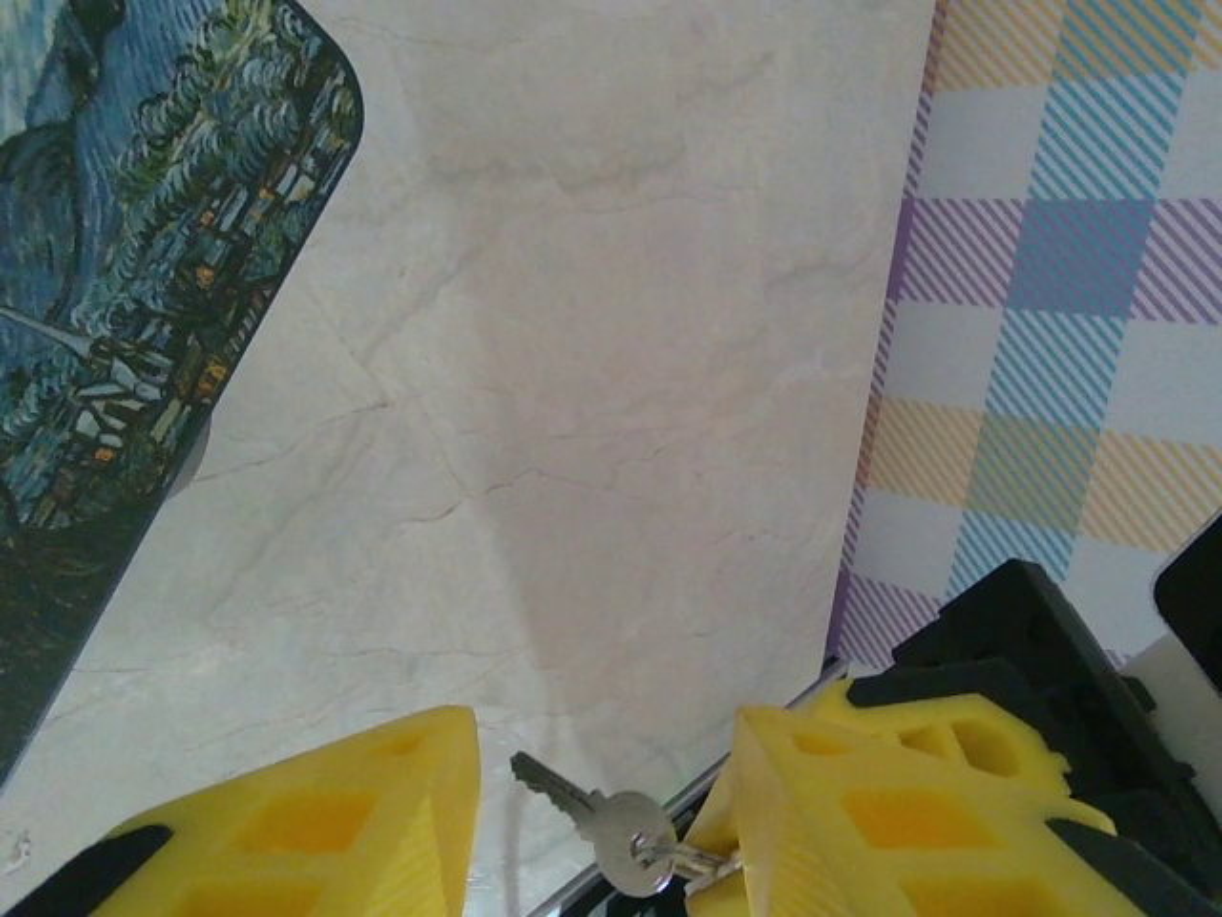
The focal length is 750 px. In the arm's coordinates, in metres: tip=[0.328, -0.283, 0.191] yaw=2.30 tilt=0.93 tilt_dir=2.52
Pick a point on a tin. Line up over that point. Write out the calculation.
Tin: at (115, 325)
Where the gripper would land: (81, 488)
Offset right in the image ≈ -0.013 m, after correcting for the viewing angle (in raw pixels, the point is right of the landing spot)
Offset up in the image ≈ 0.047 m
Image right, in the arm's axes = (cos(yaw), sin(yaw)) = (cos(2.30), sin(2.30)) = (-0.666, 0.746)
Image up, in the arm's axes = (-sin(yaw), cos(yaw)) = (-0.746, -0.666)
Move = offset right × image right + offset up × image up = -0.013 × (-0.666, 0.746) + 0.047 × (-0.746, -0.666) = (-0.026, -0.041) m
New position = tip + move = (0.328, -0.283) + (-0.026, -0.041) = (0.302, -0.324) m
Length of the move = √((-0.026)² + (-0.041)²) = 0.049 m
Lined up already (within 0.02 m)? 0.049 ≥ 0.02, so no
